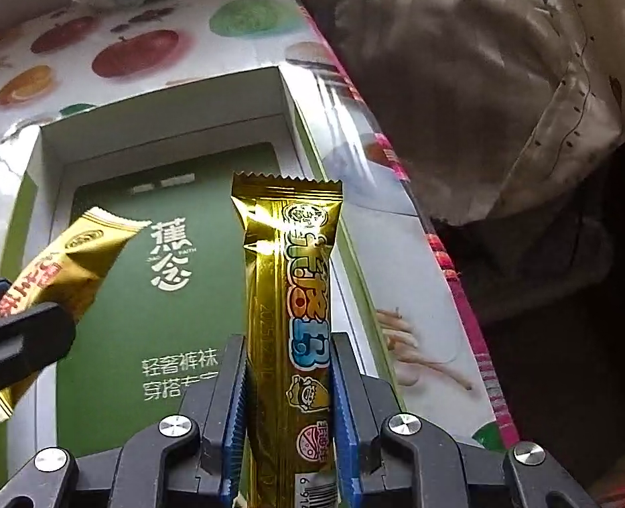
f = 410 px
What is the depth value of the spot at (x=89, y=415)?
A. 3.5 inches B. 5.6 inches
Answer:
B
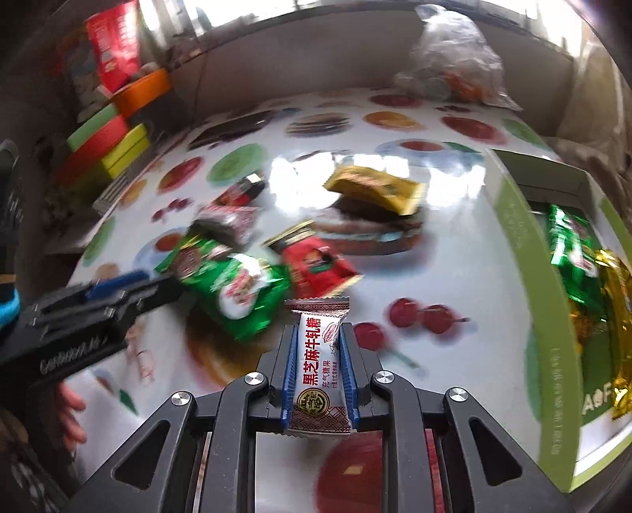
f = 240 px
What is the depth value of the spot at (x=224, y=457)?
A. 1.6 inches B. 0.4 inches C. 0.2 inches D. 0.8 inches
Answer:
A
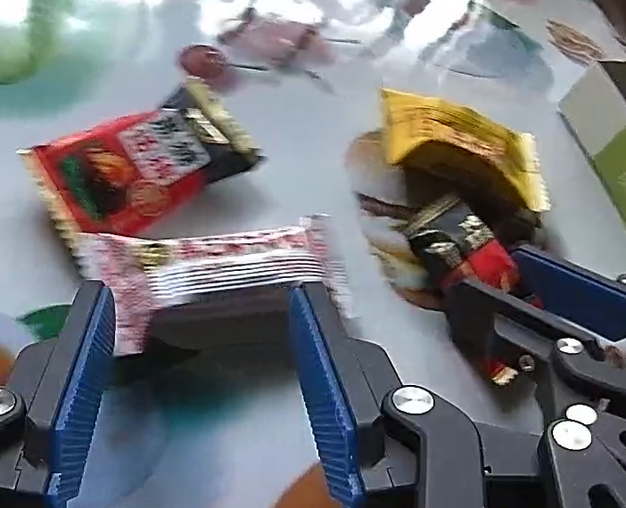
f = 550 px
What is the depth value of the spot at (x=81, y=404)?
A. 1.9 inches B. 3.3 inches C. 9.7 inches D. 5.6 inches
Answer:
B
